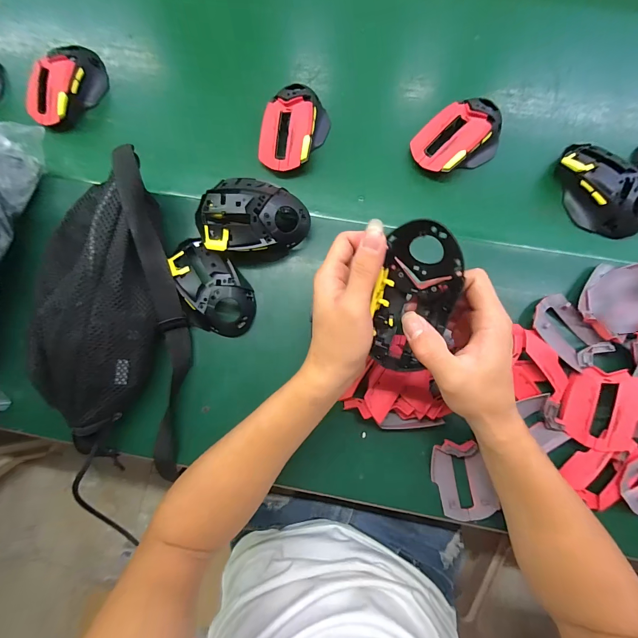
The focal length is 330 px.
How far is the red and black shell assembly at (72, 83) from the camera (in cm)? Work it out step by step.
Edges: (68, 45), (68, 130)
True size ≈ 10.8 cm
Size in pixels = 130 - 45 = 85 px
Depth = focal length * true size / size in pixels = 330 * 10.8 / 85 = 41.9 cm
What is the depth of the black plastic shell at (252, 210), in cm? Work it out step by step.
Edges: (195, 216), (310, 216)
True size ≈ 12.6 cm
Size in pixels = 310 - 195 = 115 px
Depth = focal length * true size / size in pixels = 330 * 12.6 / 115 = 36.2 cm
